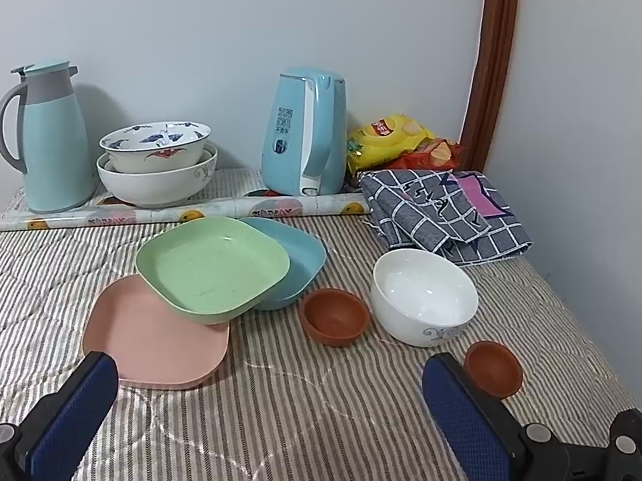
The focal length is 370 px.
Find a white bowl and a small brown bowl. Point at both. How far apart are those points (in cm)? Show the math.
White bowl: pixel (420, 298), depth ≈ 40.0 cm
Small brown bowl: pixel (335, 316), depth ≈ 38.5 cm
Gap in the image plane ≈ 10.7 cm
Depth gap = 40.0 - 38.5 = 1.5 cm
Straight-line distance = sqrt(gap in the image plane^2 + depth gap^2) = sqrt(10.7^2 + 1.5^2) = 10.8 cm
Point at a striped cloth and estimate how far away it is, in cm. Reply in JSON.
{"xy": [301, 480], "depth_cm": 24.8}
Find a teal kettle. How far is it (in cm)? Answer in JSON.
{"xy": [54, 163], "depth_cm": 48.8}
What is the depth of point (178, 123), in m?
0.61
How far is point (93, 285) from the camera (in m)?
0.41
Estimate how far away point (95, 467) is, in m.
0.23
